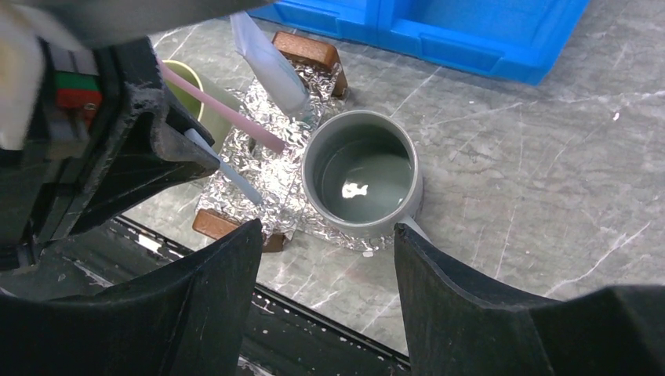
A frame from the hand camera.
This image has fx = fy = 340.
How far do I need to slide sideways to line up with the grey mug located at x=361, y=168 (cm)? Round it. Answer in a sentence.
Centering the tool tip on the grey mug located at x=361, y=168 calls for a sideways translation of 3cm right.

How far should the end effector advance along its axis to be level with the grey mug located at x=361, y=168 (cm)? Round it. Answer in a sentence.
Only counting the approach direction, the grey mug located at x=361, y=168 is forward of the fingertip plane by 15cm.

